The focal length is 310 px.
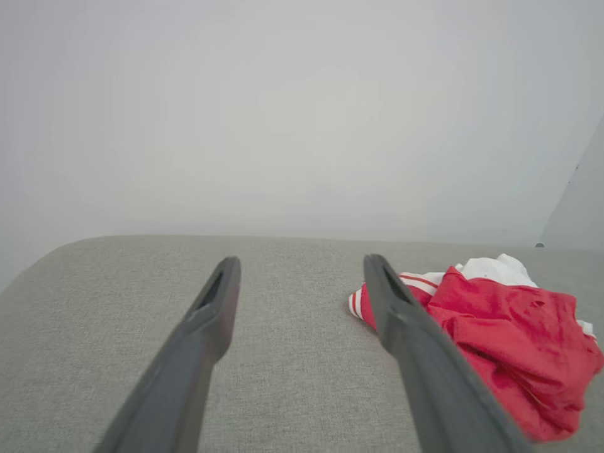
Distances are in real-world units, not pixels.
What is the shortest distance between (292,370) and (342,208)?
1.431 feet

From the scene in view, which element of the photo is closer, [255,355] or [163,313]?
[255,355]

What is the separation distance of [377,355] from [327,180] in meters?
0.40

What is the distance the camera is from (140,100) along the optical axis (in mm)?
522

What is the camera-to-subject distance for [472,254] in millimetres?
495

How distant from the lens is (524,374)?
8.46 inches

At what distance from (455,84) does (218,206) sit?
0.51 metres

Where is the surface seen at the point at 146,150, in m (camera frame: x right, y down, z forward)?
(-0.278, -0.136, 0.556)

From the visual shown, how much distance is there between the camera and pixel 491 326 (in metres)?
0.25

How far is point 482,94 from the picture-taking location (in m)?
0.59

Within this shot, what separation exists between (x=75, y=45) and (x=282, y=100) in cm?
33.2

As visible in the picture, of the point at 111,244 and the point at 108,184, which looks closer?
the point at 111,244

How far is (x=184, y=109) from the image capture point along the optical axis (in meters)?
0.54

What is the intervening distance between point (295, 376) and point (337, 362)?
0.04m

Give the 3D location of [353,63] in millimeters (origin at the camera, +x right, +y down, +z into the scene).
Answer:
(89, -282, 543)

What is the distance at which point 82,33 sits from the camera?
1.545 ft

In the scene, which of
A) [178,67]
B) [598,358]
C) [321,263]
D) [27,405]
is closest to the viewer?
[27,405]

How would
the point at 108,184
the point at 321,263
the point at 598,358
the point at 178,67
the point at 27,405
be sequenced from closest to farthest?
the point at 27,405 < the point at 598,358 < the point at 321,263 < the point at 178,67 < the point at 108,184

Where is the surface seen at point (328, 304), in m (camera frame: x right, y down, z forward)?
(0.030, 0.089, 0.345)

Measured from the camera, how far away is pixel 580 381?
20.7 cm

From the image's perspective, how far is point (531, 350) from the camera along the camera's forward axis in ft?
0.74

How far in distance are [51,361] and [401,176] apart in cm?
61.8

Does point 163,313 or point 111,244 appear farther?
point 111,244
